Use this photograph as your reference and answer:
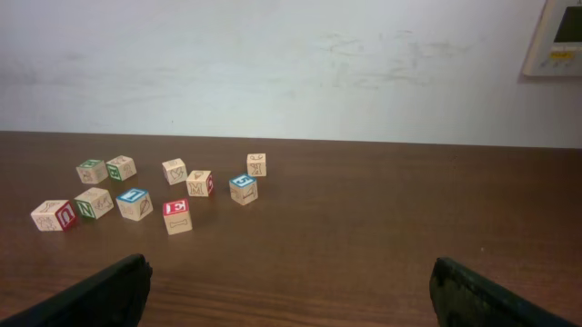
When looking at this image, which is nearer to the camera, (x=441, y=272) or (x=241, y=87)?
(x=441, y=272)

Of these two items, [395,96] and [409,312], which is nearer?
[409,312]

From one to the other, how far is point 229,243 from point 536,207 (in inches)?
16.74

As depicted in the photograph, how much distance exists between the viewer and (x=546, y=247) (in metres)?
0.344

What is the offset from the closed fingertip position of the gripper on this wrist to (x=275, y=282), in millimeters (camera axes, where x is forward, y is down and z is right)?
(212, 90, -14)

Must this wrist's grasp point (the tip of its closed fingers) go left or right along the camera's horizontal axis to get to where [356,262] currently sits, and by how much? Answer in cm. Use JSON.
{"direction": "right", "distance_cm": 7.7}

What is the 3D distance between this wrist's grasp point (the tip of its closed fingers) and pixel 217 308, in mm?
223

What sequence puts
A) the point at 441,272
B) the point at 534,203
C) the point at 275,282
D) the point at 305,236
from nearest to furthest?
the point at 441,272 < the point at 275,282 < the point at 305,236 < the point at 534,203

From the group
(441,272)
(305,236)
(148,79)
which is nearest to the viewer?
(441,272)

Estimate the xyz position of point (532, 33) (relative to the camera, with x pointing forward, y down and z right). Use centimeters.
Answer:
(49.4, -21.9, 41.3)

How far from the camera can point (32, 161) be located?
56.8 cm

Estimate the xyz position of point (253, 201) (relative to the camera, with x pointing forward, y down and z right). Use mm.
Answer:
(437, 57, -52)

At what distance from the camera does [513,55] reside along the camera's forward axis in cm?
51.3

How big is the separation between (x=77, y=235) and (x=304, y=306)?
303 mm

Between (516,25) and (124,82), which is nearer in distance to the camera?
(516,25)

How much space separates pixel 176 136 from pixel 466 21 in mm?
606

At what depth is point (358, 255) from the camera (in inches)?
13.31

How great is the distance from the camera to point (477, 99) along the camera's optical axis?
0.555 metres

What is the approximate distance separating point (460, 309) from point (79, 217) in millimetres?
474

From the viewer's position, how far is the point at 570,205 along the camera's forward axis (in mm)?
414

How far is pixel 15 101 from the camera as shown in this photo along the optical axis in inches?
26.69

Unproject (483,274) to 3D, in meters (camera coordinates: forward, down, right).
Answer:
(0.310, 0.119, 0.207)

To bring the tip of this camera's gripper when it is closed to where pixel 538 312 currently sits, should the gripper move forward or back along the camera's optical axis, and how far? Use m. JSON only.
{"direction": "back", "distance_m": 0.034}

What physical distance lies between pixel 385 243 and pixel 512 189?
259mm

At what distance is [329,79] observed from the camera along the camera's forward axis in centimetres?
57.2

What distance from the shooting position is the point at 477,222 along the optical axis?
0.386m

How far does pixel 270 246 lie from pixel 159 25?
477mm
